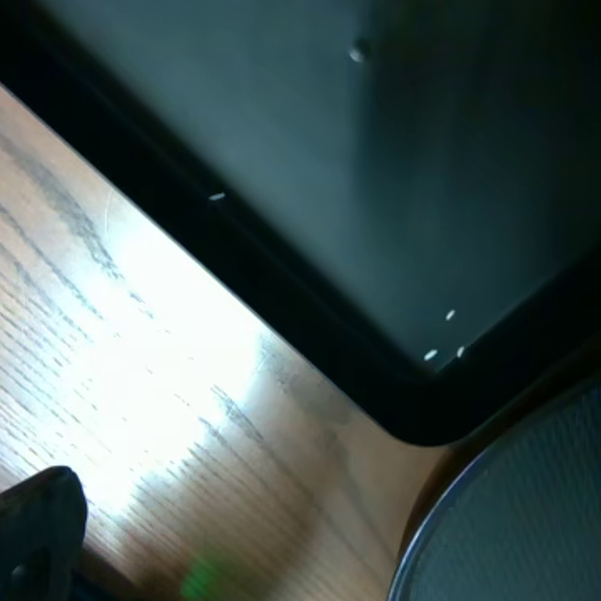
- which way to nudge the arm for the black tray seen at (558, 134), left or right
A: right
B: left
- A
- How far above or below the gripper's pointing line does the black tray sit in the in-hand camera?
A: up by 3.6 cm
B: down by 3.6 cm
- A
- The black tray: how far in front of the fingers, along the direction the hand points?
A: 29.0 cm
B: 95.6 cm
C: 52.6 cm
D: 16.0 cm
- D
